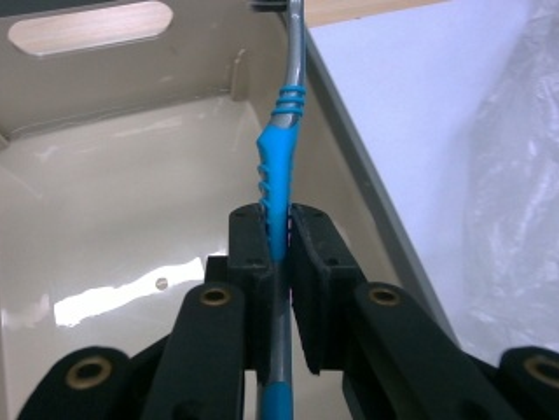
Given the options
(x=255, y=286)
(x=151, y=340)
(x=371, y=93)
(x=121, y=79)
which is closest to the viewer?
(x=255, y=286)

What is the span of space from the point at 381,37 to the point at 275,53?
139 mm

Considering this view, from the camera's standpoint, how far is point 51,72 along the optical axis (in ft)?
0.66

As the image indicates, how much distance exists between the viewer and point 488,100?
30.1 centimetres

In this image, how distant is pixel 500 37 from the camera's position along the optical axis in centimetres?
33.0

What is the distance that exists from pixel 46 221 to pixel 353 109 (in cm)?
21.5

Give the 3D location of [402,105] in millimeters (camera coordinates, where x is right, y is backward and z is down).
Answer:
(89, -285, -76)

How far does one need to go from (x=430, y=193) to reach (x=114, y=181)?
20.4cm

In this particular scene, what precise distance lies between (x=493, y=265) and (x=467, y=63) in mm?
163

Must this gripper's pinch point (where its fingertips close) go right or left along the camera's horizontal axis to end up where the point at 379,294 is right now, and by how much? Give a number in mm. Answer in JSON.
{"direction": "right", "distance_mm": 19}

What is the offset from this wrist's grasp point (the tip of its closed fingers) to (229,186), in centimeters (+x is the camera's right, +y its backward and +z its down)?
(-3.1, -12.2, -2.1)

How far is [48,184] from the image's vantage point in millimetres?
215

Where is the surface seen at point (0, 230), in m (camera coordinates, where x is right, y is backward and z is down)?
(-0.160, -0.201, 0.012)

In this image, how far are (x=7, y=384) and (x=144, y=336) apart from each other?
70 millimetres

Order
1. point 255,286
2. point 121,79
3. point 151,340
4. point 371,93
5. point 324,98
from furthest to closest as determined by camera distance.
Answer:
point 371,93, point 121,79, point 151,340, point 324,98, point 255,286

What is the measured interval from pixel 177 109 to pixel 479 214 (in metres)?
0.21

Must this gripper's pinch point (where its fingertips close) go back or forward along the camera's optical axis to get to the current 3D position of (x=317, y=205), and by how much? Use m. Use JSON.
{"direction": "forward", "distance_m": 0.093}

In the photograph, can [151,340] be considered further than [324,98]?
Yes

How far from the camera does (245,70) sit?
0.24m

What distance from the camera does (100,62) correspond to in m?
0.21

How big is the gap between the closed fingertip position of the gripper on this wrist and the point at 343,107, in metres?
0.08

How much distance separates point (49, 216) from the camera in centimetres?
20.9

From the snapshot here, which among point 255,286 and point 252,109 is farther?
point 252,109

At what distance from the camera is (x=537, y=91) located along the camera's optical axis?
0.31 m

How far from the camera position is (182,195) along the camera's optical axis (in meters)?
0.23

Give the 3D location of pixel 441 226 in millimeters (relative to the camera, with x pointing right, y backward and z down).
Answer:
(103, -253, 11)

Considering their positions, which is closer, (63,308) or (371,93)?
(63,308)
